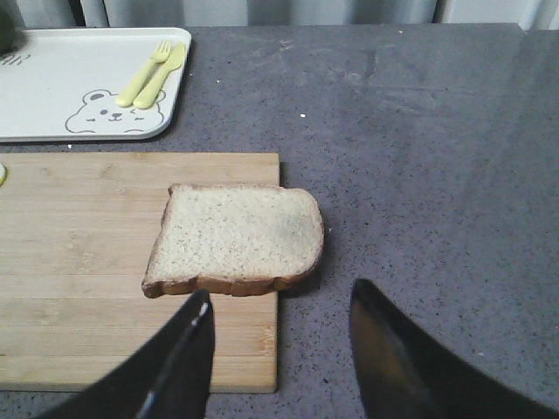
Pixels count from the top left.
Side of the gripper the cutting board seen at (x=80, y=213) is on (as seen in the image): left
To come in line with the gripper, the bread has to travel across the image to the right.
